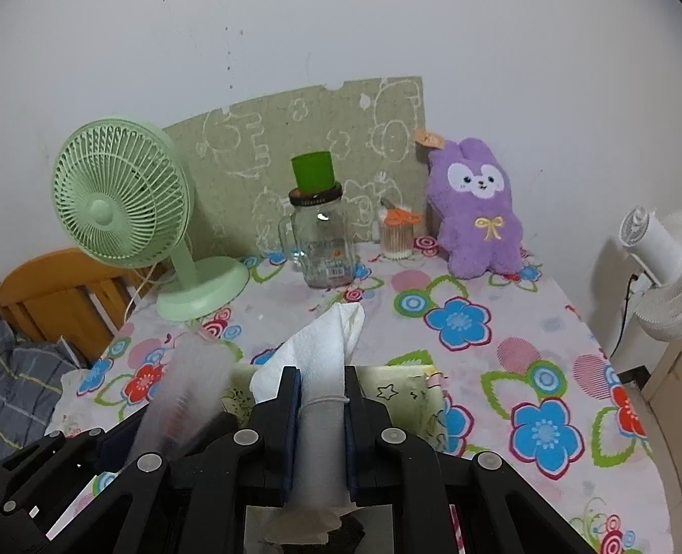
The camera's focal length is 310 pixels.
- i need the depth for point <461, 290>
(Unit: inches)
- about 16in
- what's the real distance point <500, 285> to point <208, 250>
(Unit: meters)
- about 0.53m
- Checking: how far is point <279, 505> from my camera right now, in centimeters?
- about 6cm
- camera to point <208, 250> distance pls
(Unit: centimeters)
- about 58cm
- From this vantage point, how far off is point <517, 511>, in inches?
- about 2in
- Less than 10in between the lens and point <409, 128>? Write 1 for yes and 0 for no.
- 0
